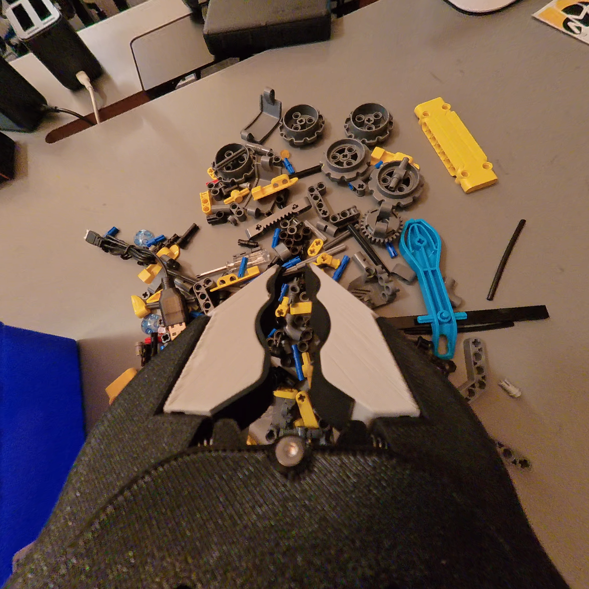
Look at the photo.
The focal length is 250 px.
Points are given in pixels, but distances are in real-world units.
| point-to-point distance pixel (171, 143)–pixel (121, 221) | 3.6 in. |
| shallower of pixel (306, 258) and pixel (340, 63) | Pixel (306, 258). |
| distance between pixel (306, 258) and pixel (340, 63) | 8.2 in. |
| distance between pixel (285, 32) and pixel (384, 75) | 4.3 in. |
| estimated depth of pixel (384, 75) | 9.0 in. |
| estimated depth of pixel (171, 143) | 9.6 in. |
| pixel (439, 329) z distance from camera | 6.1 in. |
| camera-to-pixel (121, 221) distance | 8.8 in. |
